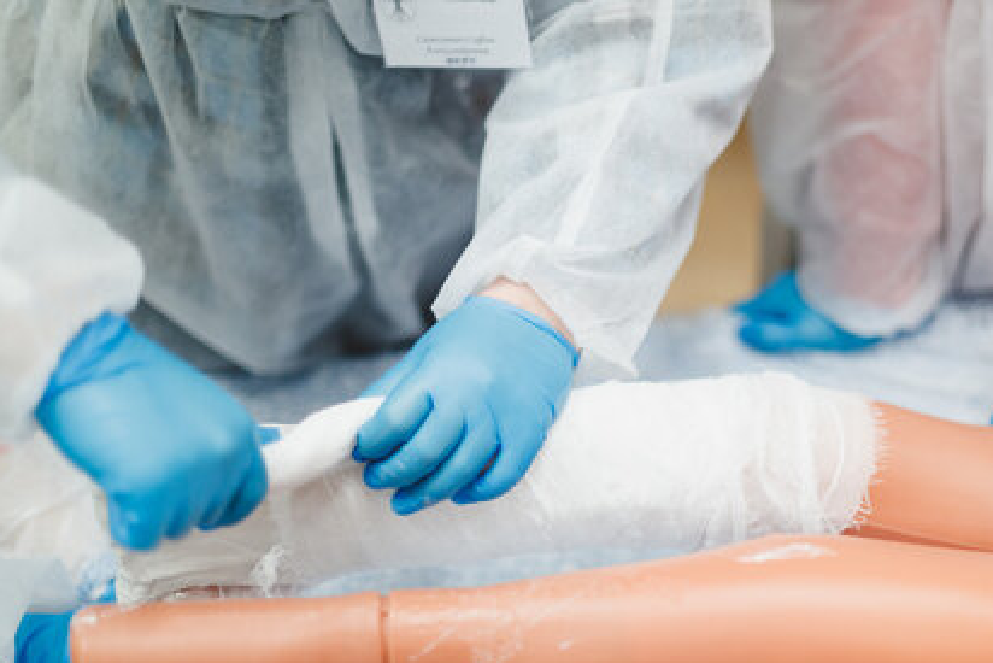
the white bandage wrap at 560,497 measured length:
420 mm
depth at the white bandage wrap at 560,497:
894 mm
